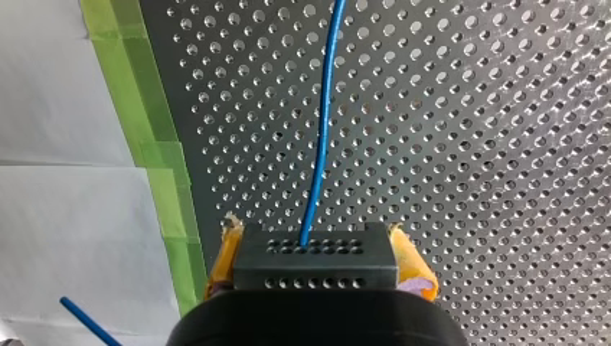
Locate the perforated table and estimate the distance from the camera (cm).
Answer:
[489,144], 37.2 cm

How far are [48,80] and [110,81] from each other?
0.06 m

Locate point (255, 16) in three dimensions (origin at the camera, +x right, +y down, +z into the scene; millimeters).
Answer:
(-40, -132, 340)

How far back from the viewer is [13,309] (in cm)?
57.2

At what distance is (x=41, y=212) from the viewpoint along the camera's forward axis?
1.541ft

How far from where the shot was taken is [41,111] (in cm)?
40.5

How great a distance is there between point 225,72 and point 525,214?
0.29 m

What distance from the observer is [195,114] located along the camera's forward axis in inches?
15.18

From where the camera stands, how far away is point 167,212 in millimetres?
441

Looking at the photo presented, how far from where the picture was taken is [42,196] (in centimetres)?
45.7

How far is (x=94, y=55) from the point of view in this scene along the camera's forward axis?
37.0 cm

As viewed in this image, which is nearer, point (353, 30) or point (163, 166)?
point (353, 30)

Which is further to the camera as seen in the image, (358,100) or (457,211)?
(457,211)

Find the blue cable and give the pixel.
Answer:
(322,130)

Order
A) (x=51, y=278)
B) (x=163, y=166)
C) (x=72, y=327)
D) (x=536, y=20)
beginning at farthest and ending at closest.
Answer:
(x=72, y=327) > (x=51, y=278) > (x=163, y=166) > (x=536, y=20)

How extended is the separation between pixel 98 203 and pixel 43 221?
7.8cm

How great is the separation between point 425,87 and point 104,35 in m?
0.27

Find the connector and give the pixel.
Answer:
[314,267]

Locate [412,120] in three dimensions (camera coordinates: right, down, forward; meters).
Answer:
(0.089, -0.055, 0.366)

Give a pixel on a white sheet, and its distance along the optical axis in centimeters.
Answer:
(65,216), 46.7 centimeters

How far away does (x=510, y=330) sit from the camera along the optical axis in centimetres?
46.4
